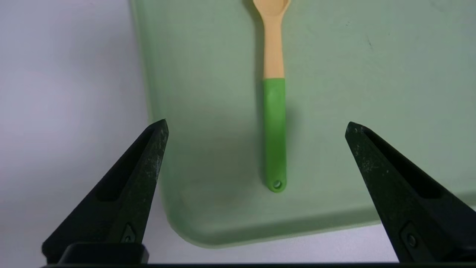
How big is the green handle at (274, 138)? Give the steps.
True span ≈ 7.5 cm
Edge pixels: (274, 78), (275, 192)
Span in pixels = √((275 − 274)² + (192 − 78)²) = 114 px
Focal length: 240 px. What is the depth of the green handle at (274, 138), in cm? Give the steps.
Distance from the camera = focal length × true span / span in pixels = 240 × 7.5 / 114 = 15.8 cm
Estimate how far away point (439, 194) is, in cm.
7.5
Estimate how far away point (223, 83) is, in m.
0.167
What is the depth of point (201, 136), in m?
0.167
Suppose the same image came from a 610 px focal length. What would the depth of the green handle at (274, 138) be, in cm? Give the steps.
Distance from the camera = focal length × true span / span in pixels = 610 × 7.5 / 114 = 40.1 cm
